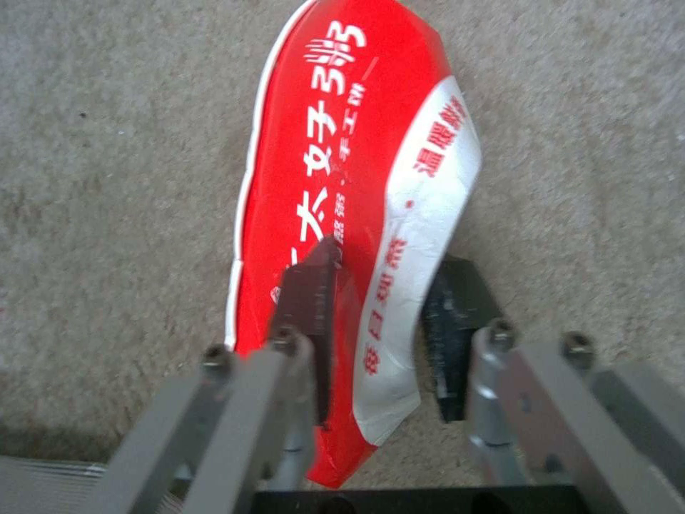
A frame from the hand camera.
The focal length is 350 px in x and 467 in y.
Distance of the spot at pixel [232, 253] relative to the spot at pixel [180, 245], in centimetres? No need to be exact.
Best guess: 3cm.
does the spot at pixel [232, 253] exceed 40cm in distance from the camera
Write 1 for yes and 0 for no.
0
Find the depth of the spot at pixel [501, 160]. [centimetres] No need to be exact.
Somewhere near 19cm.
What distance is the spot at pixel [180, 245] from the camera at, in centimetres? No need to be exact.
Around 20cm.
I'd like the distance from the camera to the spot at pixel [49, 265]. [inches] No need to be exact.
About 8in from the camera.
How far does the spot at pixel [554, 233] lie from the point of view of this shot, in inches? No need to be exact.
The camera is 7in from the spot at pixel [554, 233].
